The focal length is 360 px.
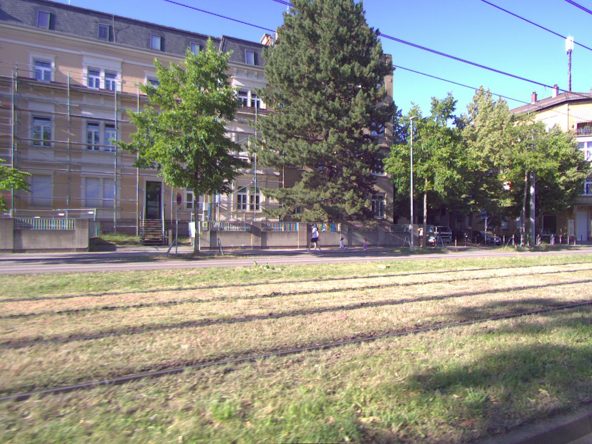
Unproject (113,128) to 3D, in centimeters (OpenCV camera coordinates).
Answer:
(-1413, -693, 2910)

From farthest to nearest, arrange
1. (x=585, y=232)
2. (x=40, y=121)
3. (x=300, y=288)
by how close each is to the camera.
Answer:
1. (x=585, y=232)
2. (x=40, y=121)
3. (x=300, y=288)

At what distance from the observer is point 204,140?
16.6 m

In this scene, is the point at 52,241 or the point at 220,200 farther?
the point at 220,200

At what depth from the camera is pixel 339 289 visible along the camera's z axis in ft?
23.9

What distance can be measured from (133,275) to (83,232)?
1445 centimetres

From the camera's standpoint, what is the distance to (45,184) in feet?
93.8

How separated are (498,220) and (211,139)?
4060cm

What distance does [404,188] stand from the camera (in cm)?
2810

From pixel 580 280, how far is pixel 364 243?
17.5 metres

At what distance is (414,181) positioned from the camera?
25394 mm

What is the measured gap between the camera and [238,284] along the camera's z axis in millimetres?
7840

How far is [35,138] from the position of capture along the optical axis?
27.7 meters

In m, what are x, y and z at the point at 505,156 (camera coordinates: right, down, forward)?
(19.39, -5.78, 32.76)

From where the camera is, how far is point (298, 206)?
36.0 m

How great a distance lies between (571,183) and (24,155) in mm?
50843

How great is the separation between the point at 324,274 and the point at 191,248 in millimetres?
14764

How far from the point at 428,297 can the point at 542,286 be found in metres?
3.05

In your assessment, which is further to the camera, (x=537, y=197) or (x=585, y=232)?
(x=585, y=232)

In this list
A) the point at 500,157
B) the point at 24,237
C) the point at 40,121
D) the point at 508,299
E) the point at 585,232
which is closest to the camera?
the point at 508,299

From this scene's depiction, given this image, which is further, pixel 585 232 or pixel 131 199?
pixel 585 232

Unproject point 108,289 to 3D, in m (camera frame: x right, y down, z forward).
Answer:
(-3.78, 1.31, 7.56)

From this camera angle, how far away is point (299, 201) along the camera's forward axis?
103 ft
